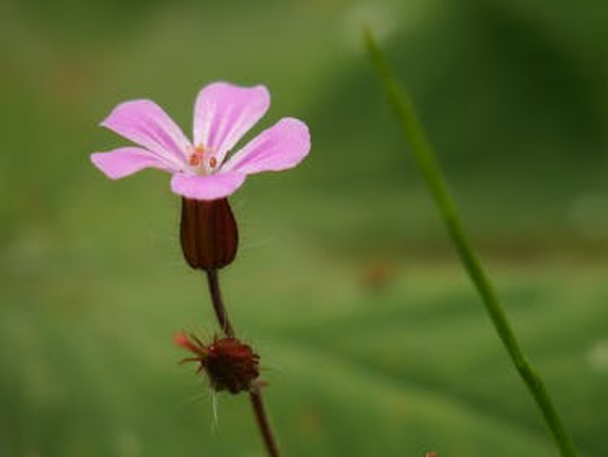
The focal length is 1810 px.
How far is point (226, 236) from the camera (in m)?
0.120
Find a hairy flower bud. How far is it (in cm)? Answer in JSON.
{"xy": [225, 361], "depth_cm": 11.7}
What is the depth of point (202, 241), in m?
0.119
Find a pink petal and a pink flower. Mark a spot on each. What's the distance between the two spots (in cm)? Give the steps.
Pink petal: pixel (150, 129), depth ≈ 12.1 cm
Pink flower: pixel (208, 142), depth ≈ 12.5 cm
Difference in the image plane ≈ 0.4 cm
Depth difference = 12.5 - 12.1 = 0.4 cm
Straight-line distance = sqrt(difference in the image plane^2 + depth difference^2) = sqrt(0.4^2 + 0.4^2) = 0.6 cm
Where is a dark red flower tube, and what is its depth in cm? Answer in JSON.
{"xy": [208, 233], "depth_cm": 12.0}
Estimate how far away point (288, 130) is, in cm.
11.6
